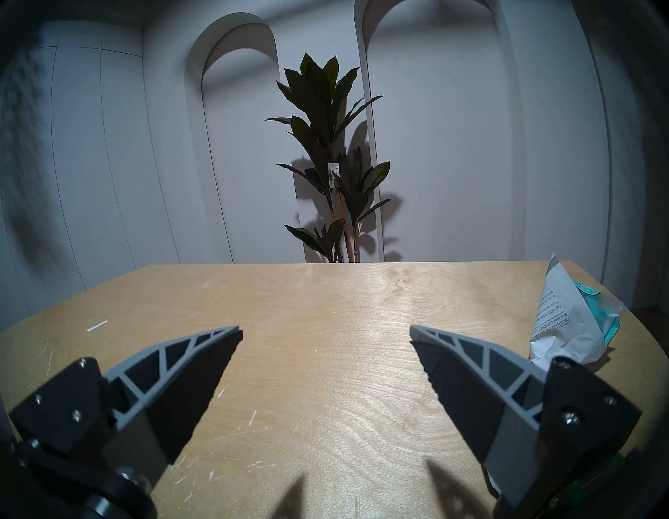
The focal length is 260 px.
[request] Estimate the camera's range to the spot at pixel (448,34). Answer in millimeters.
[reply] The spot at pixel (448,34) sits about 1201 millimeters away.
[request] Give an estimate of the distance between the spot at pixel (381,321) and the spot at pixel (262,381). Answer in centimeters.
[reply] About 16.3 centimeters.
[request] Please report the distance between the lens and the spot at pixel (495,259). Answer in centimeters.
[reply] Approximately 148.9 centimeters.
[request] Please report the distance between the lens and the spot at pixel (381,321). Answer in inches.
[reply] Approximately 13.0 inches.
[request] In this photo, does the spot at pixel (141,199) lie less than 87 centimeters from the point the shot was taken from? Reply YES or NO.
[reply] NO
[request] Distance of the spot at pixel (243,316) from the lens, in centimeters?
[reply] Somewhere near 39.1 centimeters.
